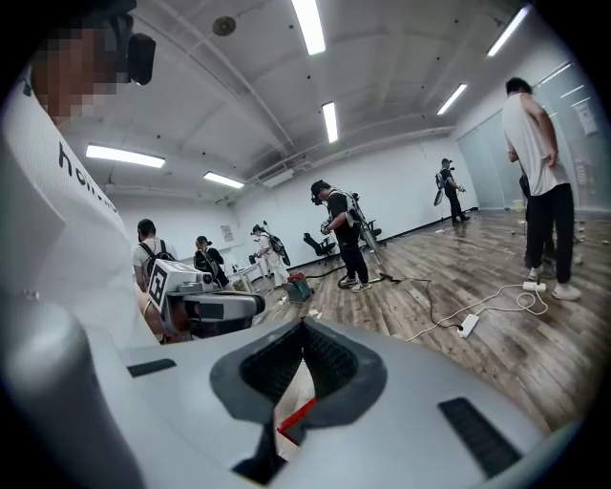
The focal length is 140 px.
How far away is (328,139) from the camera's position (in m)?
2.775

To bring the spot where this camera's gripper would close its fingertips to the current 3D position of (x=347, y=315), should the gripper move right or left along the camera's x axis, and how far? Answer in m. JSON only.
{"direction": "right", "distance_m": 0.487}

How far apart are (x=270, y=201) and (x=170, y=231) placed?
3023mm

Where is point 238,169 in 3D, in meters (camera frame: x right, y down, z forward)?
(-1.873, -2.200, 3.580)

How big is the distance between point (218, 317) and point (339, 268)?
319.0cm

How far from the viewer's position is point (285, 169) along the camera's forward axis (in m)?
3.645

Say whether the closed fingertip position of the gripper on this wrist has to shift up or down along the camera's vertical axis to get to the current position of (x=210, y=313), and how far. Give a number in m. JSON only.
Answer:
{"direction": "down", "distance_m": 0.026}

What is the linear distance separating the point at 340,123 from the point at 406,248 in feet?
12.320

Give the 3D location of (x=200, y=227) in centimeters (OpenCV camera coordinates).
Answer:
(-290.9, -54.5, 349.0)

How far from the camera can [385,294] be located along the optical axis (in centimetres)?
156.4

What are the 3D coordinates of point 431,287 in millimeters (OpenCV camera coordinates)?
(1414, 441, 1264)

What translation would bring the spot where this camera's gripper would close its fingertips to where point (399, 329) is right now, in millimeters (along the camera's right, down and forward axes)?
(797, 635, 870)

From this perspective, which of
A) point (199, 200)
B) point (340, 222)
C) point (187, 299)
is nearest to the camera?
point (187, 299)

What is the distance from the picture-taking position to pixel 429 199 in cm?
338.4

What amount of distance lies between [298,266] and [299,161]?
3.172 meters

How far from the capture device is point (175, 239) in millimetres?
2725

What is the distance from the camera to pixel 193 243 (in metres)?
3.192

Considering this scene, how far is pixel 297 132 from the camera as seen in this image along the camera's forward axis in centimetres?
312.4

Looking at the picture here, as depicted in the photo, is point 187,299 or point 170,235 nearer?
point 187,299

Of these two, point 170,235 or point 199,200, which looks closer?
point 170,235

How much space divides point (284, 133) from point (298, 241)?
299.7 cm

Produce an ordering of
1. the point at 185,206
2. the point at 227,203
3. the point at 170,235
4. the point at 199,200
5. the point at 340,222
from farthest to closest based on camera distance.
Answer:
the point at 227,203 → the point at 199,200 → the point at 185,206 → the point at 170,235 → the point at 340,222

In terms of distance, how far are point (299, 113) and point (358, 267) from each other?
135.47 inches

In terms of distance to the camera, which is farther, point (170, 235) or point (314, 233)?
point (314, 233)

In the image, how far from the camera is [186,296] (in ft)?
0.491

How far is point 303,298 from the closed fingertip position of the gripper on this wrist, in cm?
215.4

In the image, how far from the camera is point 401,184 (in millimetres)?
3536
